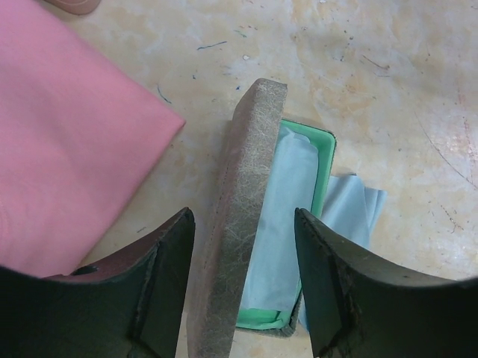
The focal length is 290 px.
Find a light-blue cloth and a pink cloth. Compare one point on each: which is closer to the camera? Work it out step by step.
Light-blue cloth: pixel (352, 205), depth ≈ 23.7 cm
Pink cloth: pixel (84, 132), depth ≈ 19.0 cm
Compare the depths: 19.0 < 23.7
Answer: pink cloth
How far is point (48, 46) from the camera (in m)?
0.185
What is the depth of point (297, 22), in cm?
24.0
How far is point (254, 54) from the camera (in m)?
0.234
